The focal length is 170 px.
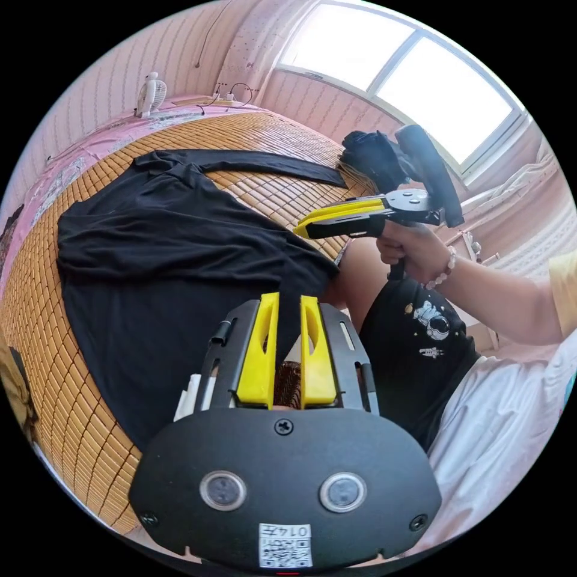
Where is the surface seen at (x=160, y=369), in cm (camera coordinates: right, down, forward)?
(-14.5, 8.3, 14.3)

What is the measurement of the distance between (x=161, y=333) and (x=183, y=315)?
3.5 cm

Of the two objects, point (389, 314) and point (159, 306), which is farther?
point (389, 314)

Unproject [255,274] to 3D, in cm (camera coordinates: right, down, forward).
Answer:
(-4.8, -2.6, 22.3)

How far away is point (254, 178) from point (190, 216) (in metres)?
0.179

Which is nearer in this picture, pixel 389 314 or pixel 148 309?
pixel 148 309

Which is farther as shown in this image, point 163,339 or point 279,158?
point 279,158

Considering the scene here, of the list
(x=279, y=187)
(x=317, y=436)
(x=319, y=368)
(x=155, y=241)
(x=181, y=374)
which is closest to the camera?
(x=317, y=436)

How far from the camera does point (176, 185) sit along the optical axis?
0.219 metres

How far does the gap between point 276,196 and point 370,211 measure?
0.731 ft

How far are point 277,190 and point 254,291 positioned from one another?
0.776 ft

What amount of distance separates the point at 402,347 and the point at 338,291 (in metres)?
0.173

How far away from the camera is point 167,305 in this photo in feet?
0.560

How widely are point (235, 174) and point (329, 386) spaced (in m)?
0.400

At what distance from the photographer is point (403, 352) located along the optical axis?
199mm

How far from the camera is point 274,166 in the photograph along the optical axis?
1.128 feet

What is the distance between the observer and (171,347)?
0.514ft

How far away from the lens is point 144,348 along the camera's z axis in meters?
0.143

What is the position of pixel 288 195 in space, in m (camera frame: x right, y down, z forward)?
(-0.006, -0.206, 0.321)

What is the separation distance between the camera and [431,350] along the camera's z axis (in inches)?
6.85

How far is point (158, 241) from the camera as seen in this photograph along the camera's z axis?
0.189m

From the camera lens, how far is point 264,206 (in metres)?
0.286

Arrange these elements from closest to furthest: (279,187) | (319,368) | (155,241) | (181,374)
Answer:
(319,368), (181,374), (155,241), (279,187)
